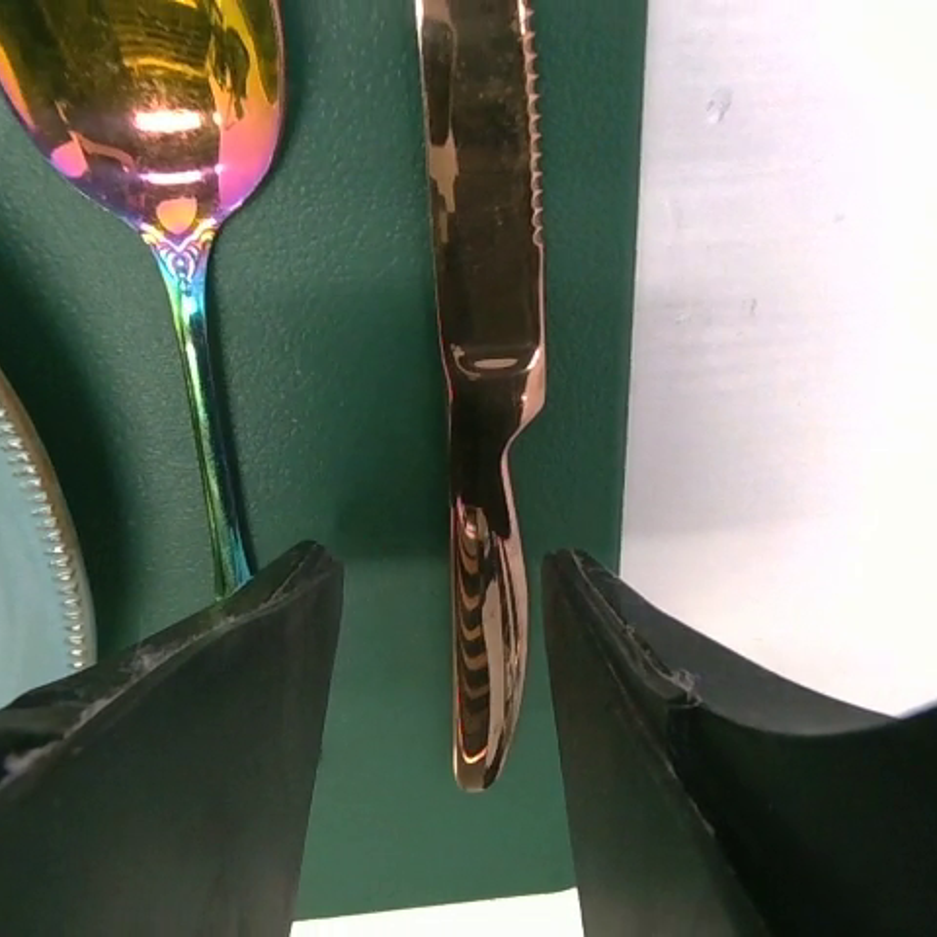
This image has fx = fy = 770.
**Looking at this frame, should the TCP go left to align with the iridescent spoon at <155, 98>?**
Yes

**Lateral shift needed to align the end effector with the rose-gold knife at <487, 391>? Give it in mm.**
9 mm right

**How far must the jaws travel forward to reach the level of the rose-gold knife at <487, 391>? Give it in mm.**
24 mm

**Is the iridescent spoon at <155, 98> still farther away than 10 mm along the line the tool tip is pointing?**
Yes

